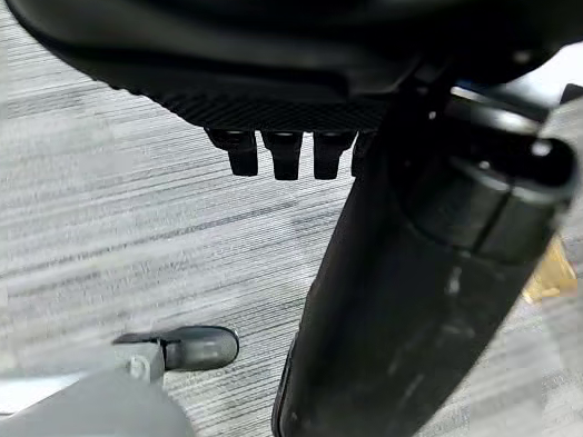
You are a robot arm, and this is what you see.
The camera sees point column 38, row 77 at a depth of 62.5 centimeters.
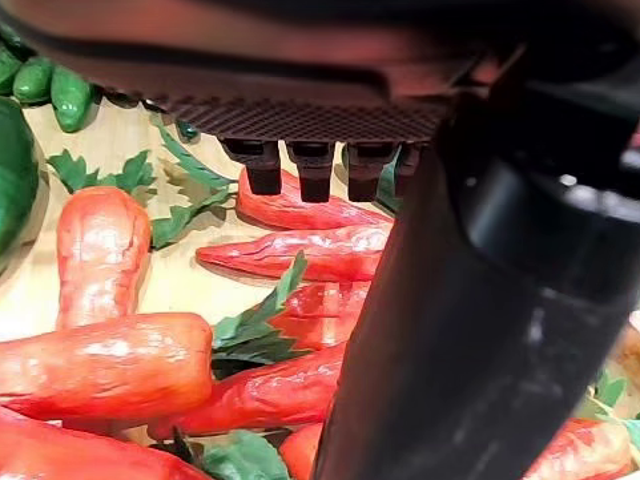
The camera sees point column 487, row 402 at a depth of 6.1 centimeters.
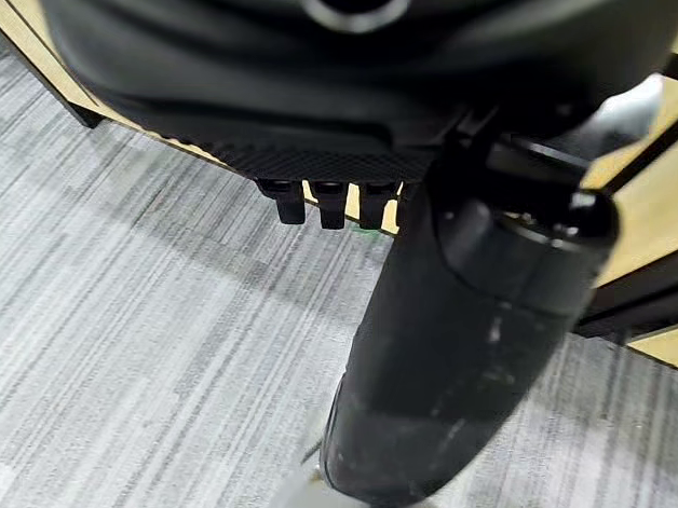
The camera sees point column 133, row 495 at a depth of 53.6 centimeters.
